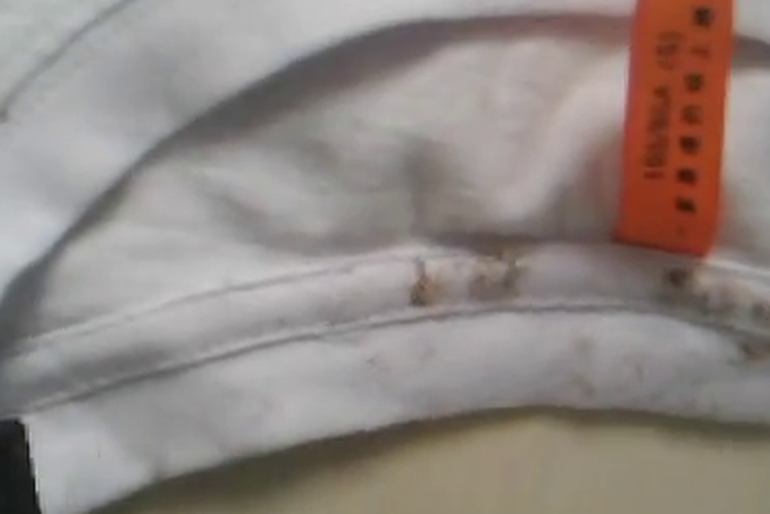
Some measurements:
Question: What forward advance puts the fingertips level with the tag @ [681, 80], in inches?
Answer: 1.0 in

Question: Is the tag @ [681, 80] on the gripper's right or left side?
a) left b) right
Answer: b

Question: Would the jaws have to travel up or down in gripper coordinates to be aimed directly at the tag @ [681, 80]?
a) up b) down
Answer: a

